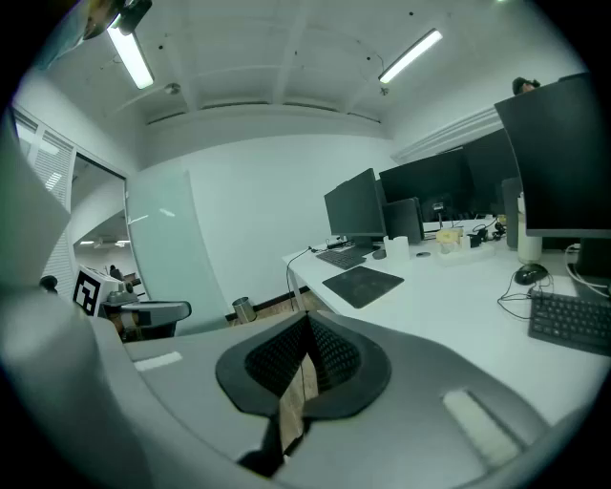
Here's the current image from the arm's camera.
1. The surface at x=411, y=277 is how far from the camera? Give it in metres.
0.41 metres
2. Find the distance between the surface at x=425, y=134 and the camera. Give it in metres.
2.05 metres
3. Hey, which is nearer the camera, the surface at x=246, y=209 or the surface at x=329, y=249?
the surface at x=329, y=249
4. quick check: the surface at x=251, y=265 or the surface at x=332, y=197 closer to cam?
the surface at x=332, y=197
